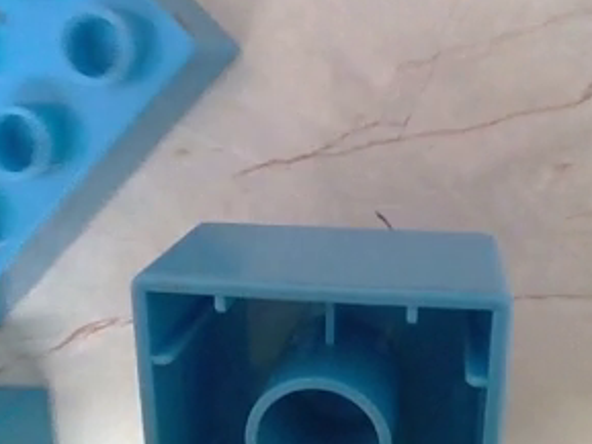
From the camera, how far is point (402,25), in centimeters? Point (402,25) sits about 10.9 centimeters away.
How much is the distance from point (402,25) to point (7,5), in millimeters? Straight line: 51 millimeters.
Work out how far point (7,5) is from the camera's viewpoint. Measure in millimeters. Somewhere near 100 millimeters.
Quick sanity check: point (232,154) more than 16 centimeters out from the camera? No
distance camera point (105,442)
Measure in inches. The depth is 5.2 inches.
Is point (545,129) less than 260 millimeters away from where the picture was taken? Yes
